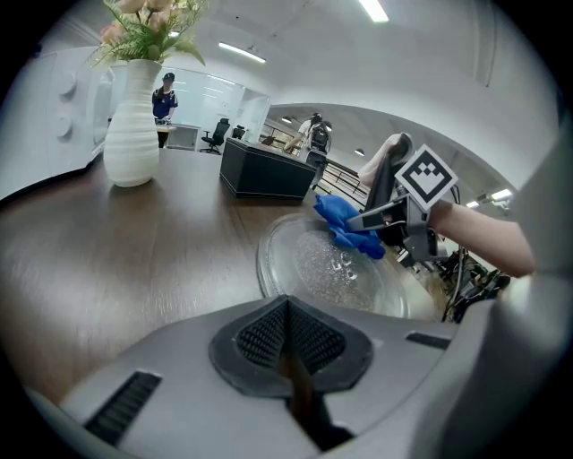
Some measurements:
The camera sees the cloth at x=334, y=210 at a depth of 25.9cm.
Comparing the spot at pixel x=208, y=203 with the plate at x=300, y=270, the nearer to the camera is the plate at x=300, y=270.
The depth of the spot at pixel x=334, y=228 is 25.3cm.
